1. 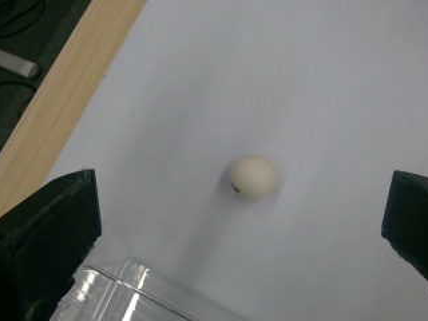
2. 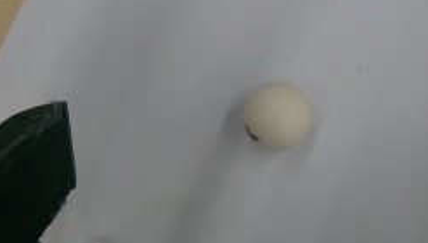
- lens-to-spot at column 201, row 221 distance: 9.9 inches
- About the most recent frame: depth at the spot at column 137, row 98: 10.5 inches
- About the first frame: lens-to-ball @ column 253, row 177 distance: 9.8 inches
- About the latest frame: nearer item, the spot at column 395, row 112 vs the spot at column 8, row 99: The spot at column 395, row 112
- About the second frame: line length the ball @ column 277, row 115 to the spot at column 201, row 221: 3.6 inches
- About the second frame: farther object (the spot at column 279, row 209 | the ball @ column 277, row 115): The spot at column 279, row 209
